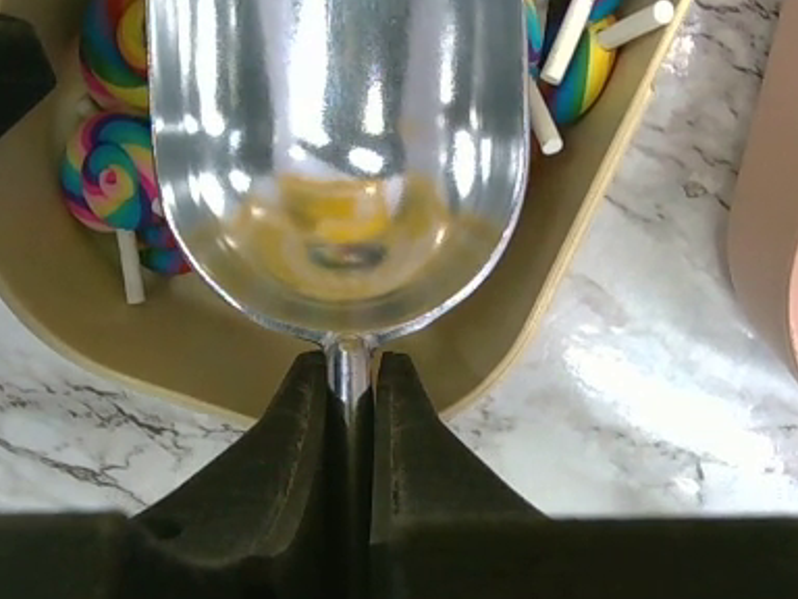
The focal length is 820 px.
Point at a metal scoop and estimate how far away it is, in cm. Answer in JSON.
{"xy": [337, 77], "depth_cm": 13.0}
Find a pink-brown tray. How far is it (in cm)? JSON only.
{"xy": [784, 140], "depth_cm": 14.3}
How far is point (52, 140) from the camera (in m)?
0.153
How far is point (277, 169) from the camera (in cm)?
13.0
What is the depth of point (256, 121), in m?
0.129
